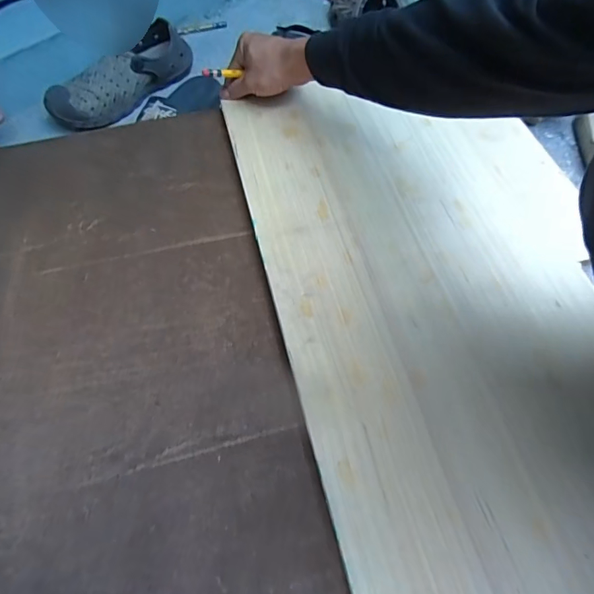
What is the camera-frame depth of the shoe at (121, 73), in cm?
70.4
